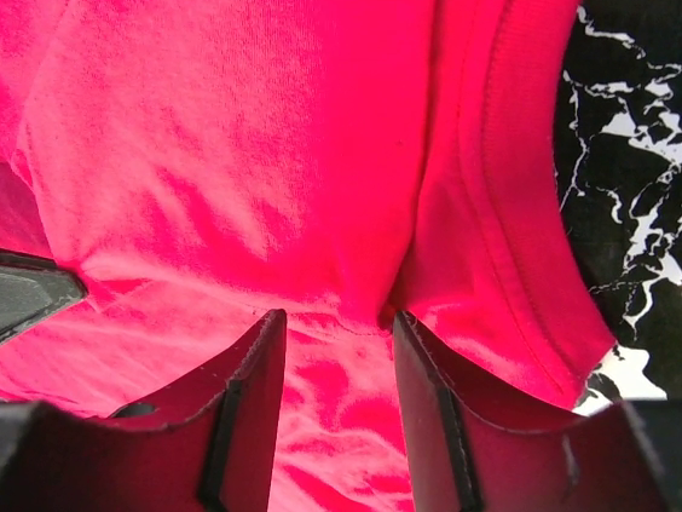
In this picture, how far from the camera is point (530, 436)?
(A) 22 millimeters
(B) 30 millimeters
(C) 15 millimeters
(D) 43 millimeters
(D) 43 millimeters
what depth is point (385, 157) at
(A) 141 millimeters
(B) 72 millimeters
(A) 141 millimeters
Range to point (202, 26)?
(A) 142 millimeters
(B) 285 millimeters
(A) 142 millimeters
